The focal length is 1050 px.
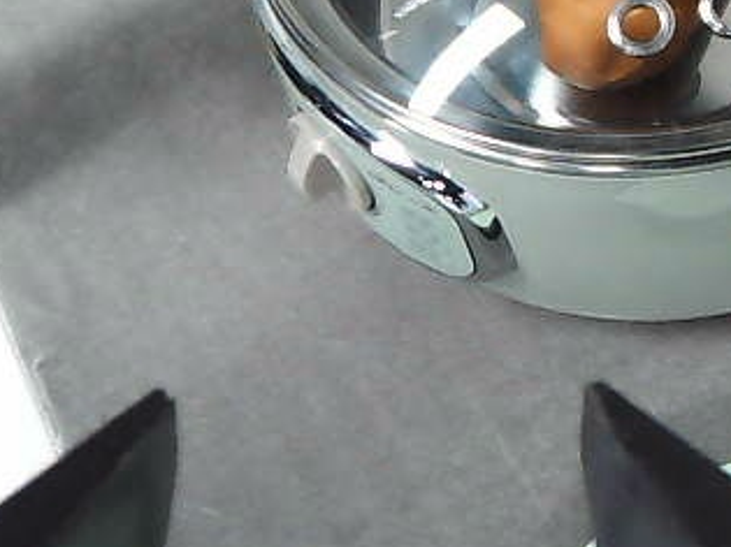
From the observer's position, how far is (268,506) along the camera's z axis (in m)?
0.39

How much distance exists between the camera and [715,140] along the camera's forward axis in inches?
10.14

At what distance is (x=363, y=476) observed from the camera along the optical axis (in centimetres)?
38.8

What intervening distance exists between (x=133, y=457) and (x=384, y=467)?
286 mm

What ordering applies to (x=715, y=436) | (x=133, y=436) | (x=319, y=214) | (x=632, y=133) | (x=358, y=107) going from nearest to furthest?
(x=133, y=436)
(x=632, y=133)
(x=358, y=107)
(x=715, y=436)
(x=319, y=214)

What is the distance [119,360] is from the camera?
0.43 m

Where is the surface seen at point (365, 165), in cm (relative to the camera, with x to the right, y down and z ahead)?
(0.0, -3.2, 30.7)

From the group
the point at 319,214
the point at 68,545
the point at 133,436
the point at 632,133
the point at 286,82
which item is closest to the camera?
the point at 68,545

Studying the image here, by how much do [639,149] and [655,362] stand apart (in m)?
0.14

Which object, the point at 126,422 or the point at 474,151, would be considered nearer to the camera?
the point at 126,422

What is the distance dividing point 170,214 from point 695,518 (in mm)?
372

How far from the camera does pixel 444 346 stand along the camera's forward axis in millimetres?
398

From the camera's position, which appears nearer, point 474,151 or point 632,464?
point 632,464

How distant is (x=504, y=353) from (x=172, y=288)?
5.49 inches

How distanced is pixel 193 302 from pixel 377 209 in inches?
4.88

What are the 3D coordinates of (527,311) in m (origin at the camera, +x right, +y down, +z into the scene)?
(0.061, 0.014, 0.394)

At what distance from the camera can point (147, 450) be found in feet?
0.36

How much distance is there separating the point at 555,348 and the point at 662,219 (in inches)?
4.63

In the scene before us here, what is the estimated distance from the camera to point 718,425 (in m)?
0.36

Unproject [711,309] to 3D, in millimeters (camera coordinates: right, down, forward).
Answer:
(111, 11, 339)

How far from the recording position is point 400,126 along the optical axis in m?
0.28

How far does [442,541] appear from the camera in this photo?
0.37m

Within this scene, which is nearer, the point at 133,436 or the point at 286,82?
the point at 133,436
